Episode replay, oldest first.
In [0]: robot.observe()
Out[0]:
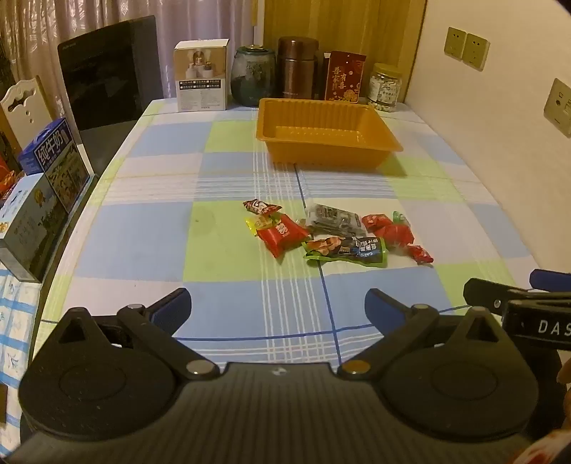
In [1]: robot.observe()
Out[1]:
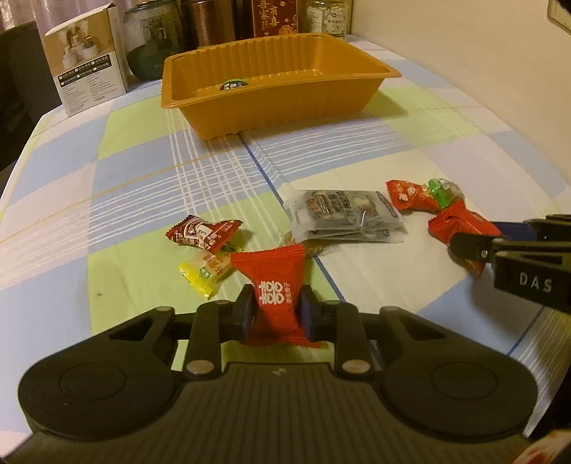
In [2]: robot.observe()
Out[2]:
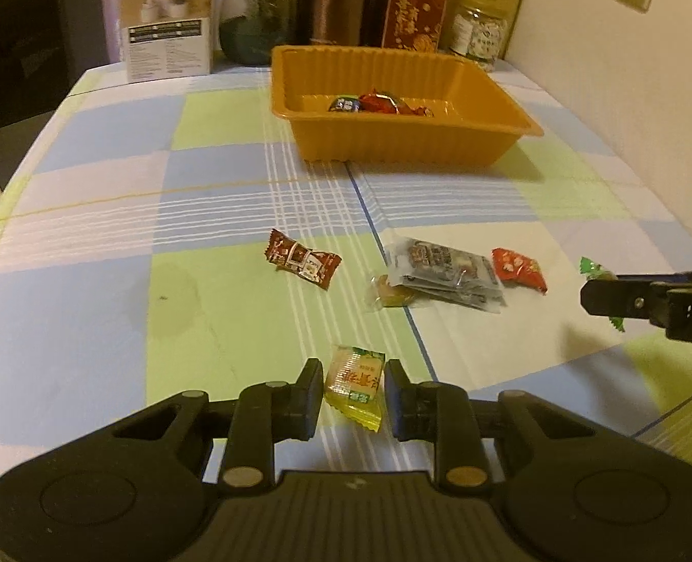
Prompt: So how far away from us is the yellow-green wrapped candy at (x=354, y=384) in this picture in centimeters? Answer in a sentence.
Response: From the lens, the yellow-green wrapped candy at (x=354, y=384) is about 15.2 centimetres away.

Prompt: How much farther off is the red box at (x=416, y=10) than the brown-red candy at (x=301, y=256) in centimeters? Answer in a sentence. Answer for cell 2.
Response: The depth gap between the brown-red candy at (x=301, y=256) and the farther red box at (x=416, y=10) is 23.3 centimetres.

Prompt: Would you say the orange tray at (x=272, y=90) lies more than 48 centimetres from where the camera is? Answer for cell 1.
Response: Nope.

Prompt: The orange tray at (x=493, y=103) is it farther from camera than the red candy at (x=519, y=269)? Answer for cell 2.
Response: Yep.

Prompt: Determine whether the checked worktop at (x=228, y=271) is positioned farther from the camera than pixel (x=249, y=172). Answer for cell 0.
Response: Nope.

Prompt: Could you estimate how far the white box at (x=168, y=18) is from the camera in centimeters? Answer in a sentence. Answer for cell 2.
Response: From the lens, the white box at (x=168, y=18) is about 39.0 centimetres away.

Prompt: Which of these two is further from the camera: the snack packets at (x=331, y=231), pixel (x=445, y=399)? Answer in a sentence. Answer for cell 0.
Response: From the camera's viewpoint, the farther of the snack packets at (x=331, y=231) and pixel (x=445, y=399) is the snack packets at (x=331, y=231).

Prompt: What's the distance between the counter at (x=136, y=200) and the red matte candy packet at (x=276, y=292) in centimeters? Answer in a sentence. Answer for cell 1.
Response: Measured point to point, the counter at (x=136, y=200) and the red matte candy packet at (x=276, y=292) are 16.9 centimetres apart.

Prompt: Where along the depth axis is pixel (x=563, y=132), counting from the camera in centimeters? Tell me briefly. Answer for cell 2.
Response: Pixel (x=563, y=132) is at a depth of 49.1 centimetres.

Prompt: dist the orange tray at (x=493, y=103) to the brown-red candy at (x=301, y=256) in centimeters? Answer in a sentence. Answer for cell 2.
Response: Measured in 3D, the distance from the orange tray at (x=493, y=103) to the brown-red candy at (x=301, y=256) is 31.3 centimetres.

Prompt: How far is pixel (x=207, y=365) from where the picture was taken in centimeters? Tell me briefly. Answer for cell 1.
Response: Pixel (x=207, y=365) sits 6.1 centimetres from the camera.

